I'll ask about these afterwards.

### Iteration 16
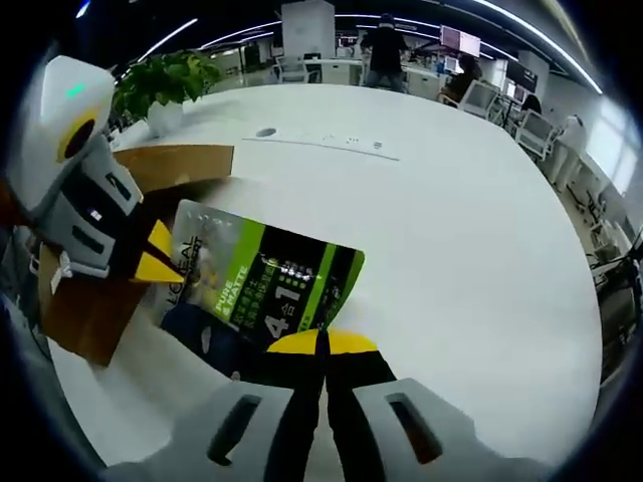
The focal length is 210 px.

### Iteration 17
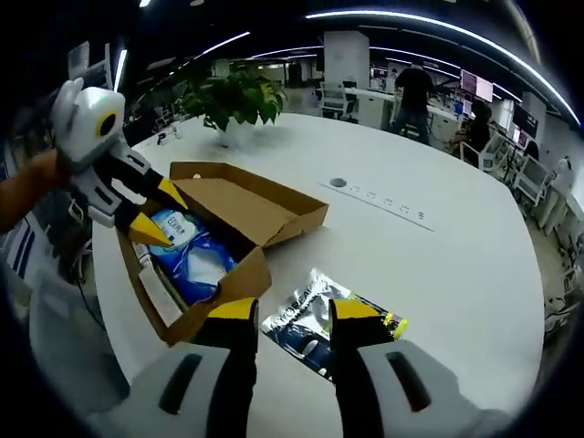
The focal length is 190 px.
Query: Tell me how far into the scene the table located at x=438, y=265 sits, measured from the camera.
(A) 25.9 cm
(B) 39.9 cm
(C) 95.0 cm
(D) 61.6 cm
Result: A
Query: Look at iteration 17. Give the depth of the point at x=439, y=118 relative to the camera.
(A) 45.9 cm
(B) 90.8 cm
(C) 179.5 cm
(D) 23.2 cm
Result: C
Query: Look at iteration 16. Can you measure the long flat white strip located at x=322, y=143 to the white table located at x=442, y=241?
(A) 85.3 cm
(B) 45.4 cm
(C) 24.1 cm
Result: C
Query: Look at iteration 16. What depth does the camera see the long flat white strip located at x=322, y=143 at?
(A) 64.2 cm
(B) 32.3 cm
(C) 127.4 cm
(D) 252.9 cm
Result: B
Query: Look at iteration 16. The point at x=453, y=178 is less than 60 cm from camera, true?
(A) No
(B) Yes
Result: B
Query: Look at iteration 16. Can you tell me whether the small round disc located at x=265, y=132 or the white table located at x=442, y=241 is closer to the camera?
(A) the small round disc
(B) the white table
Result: B
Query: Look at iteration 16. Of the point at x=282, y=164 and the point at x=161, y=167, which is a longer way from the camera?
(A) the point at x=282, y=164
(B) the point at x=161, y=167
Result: A
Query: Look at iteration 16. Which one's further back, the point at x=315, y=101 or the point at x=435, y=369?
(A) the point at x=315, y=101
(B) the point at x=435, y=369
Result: A
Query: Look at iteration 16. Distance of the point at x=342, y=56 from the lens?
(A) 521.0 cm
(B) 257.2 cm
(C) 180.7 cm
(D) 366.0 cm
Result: D
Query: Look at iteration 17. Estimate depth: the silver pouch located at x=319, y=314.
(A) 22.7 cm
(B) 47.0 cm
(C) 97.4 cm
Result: A
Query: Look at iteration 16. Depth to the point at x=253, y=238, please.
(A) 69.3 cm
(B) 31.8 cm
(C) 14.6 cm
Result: C
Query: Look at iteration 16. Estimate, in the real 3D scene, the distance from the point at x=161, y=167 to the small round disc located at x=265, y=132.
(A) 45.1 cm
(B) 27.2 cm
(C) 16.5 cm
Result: B
